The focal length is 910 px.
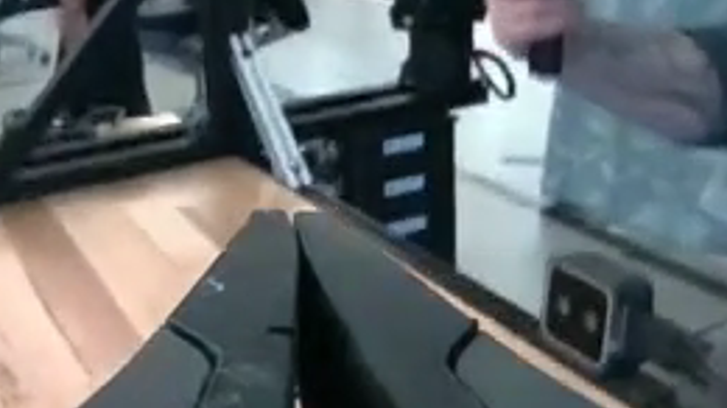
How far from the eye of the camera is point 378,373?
0.236 ft

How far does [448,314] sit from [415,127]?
0.92m

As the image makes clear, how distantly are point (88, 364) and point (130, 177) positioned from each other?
0.34 metres

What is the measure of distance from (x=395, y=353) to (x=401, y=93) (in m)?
0.93

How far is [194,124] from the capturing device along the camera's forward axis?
2.899ft

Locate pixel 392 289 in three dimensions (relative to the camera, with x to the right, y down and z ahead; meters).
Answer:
(0.002, 0.008, 0.086)

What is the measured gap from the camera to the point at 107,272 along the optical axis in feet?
2.12

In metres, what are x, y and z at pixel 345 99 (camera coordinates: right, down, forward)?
(-0.022, -0.113, 0.974)

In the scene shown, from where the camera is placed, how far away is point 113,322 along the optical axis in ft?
1.89

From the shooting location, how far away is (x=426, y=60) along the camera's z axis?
38.34 inches

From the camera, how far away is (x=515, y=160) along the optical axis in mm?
2977

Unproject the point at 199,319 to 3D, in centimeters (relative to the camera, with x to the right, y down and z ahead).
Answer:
(-1.4, 1.0, 7.7)

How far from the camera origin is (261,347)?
2.89 inches

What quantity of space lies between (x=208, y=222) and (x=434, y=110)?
1.144ft

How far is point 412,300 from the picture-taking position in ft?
0.28

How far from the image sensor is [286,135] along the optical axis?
0.82m
